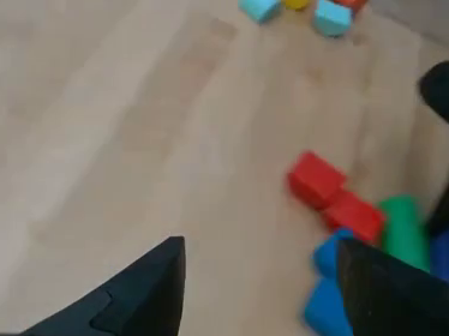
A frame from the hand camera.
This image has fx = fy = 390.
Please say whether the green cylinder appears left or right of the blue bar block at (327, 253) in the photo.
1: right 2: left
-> 1: right
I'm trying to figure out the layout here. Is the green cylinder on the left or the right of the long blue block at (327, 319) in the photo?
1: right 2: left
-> 1: right
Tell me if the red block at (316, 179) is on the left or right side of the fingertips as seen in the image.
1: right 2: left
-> 1: right
